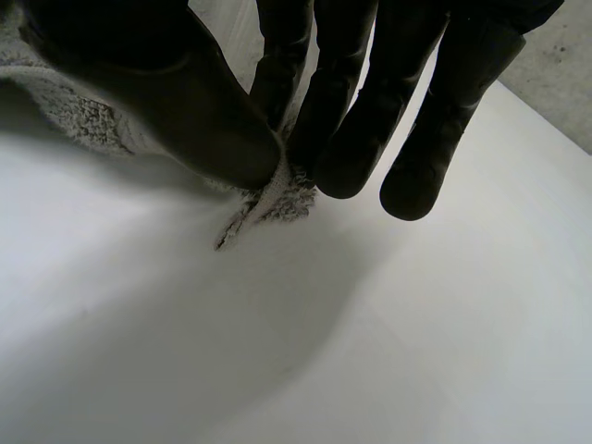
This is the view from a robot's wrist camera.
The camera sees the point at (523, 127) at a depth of 18.0 inches.
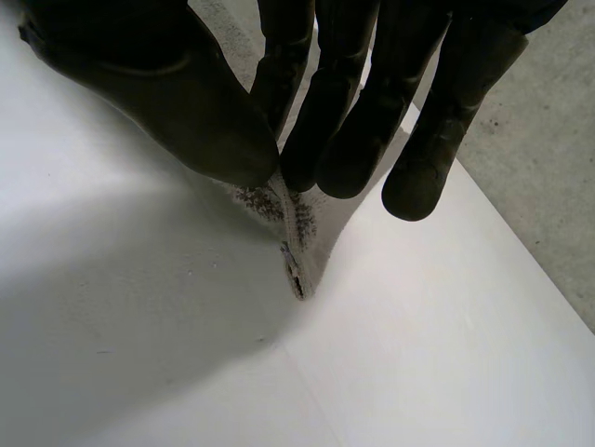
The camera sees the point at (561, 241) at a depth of 21.5 inches.
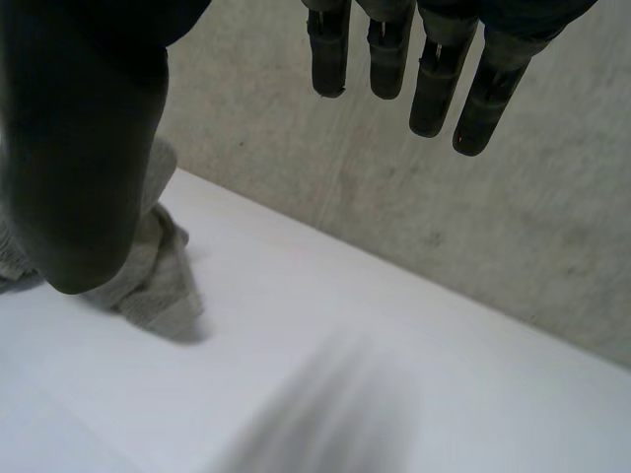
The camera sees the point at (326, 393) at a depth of 12.8 inches.
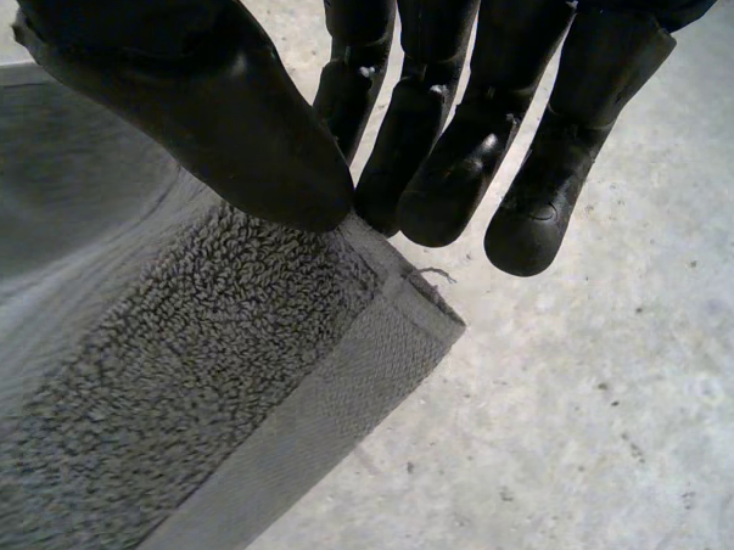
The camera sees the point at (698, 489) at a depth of 18.3 inches.
